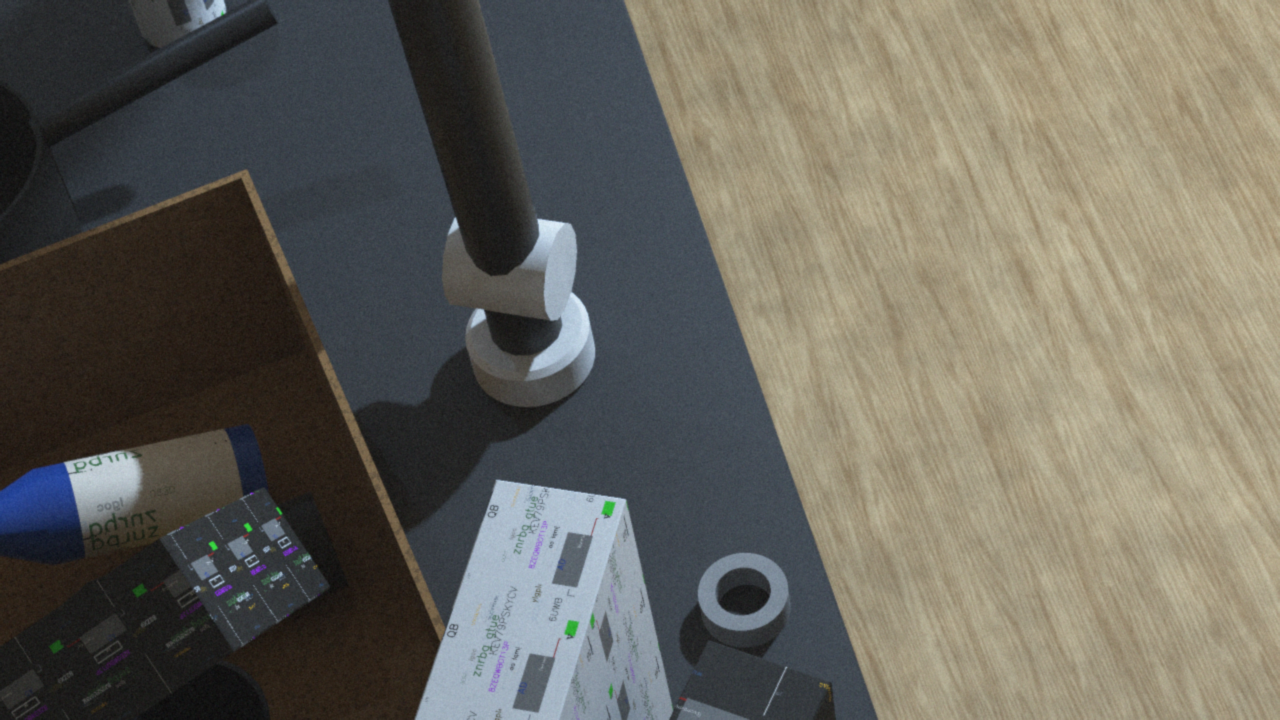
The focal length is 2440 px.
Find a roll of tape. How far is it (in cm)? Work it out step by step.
Location: (736, 576)
Edge pixels: (700, 606), (788, 593)
Size in pixels = sqrt((788 - 700)^2 + (606 - 593)^2) = 89 px
Physical size: about 5.1 cm
Distance from the camera = focal length * physical size / size in pixels = 2440 * 5.1 / 89 = 139.8 cm
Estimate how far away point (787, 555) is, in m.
1.424
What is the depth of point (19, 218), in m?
1.544
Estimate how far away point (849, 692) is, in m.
1.366
